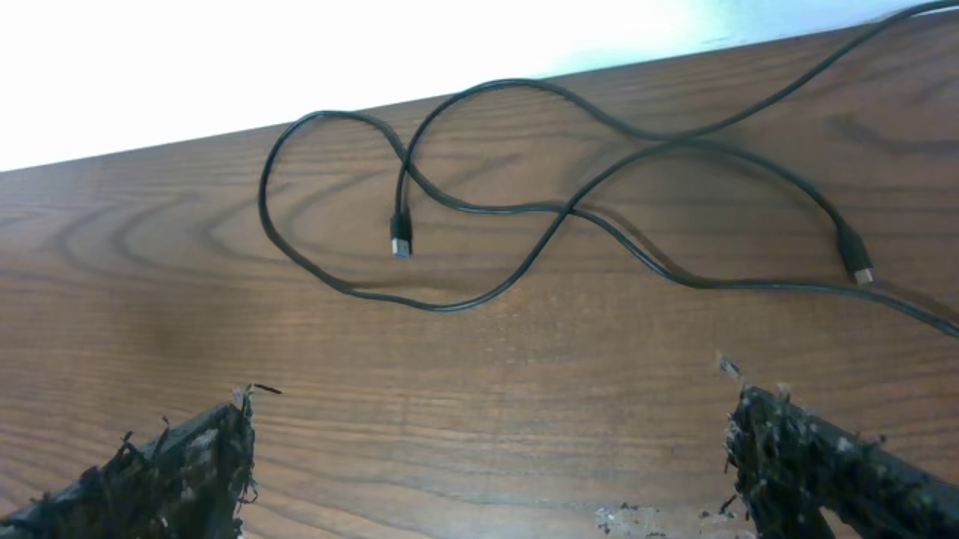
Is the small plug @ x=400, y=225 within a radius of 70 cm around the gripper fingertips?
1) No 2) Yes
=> 2
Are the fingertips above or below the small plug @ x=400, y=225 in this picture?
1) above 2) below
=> 2
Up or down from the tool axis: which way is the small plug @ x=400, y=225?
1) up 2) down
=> 2
